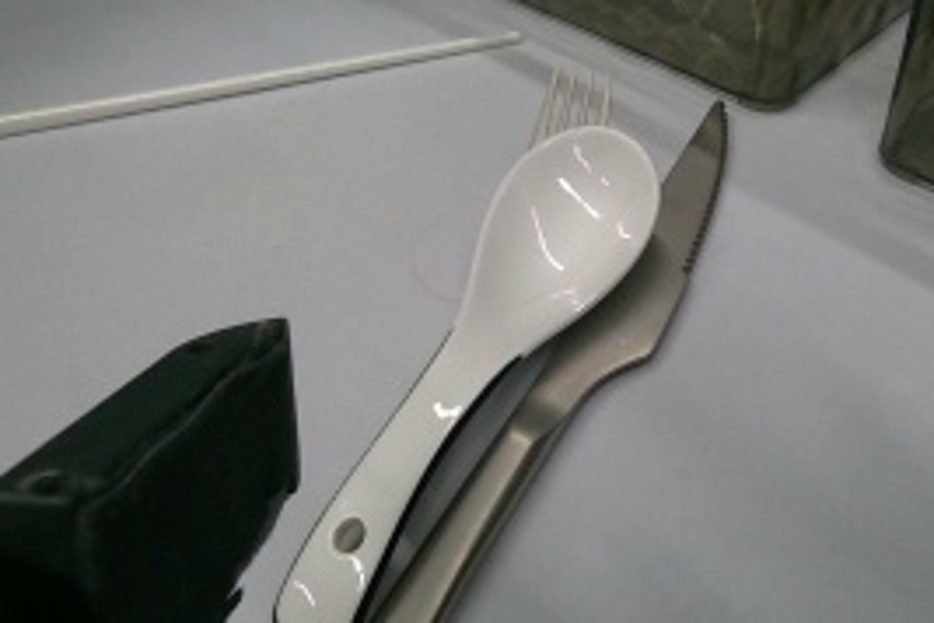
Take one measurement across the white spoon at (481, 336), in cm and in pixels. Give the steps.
True size ~ 13.1 cm
Endpoints: (276, 611), (629, 141)
Apparent size = sqrt((629 - 276)**2 + (611 - 141)**2) = 588 px
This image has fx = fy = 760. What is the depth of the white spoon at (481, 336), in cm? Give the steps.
Depth = focal length * true size / apparent size = 760 * 13.1 / 588 = 16.9 cm
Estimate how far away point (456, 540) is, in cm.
15.0
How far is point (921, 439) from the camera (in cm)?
15.4
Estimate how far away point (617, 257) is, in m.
0.181
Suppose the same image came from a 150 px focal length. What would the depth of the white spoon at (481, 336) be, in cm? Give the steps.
Depth = focal length * true size / apparent size = 150 * 13.1 / 588 = 3.3 cm
